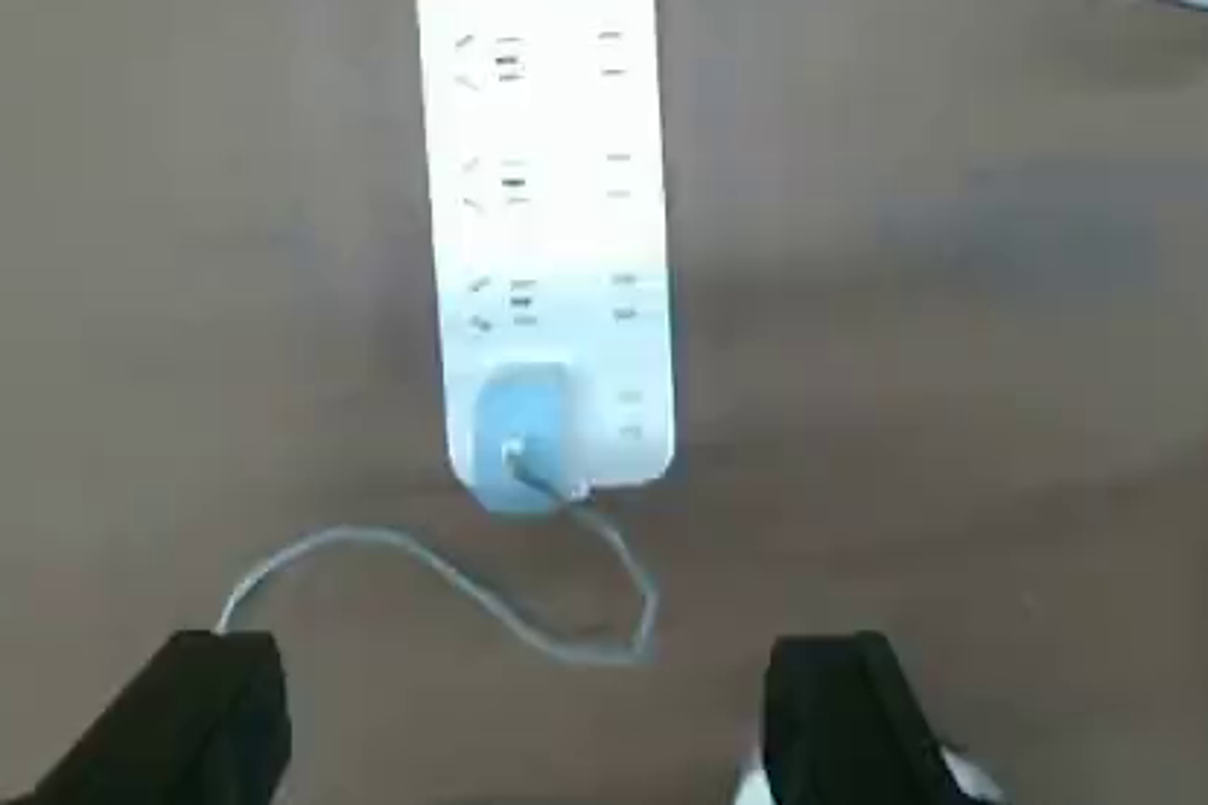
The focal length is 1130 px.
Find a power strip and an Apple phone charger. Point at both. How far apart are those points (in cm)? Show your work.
Power strip: at (538, 176), depth ~ 38.2 cm
Apple phone charger: at (526, 438), depth ~ 37.5 cm
Gap in the image plane ~ 8.8 cm
Depth gap = 38.2 - 37.5 = 0.7 cm
Straight-line distance = sqrt(gap in the image plane**2 + depth gap**2) = sqrt(8.8**2 + 0.7**2) = 8.8 cm
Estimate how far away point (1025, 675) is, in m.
0.436
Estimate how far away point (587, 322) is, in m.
0.389
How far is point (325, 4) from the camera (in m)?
0.394
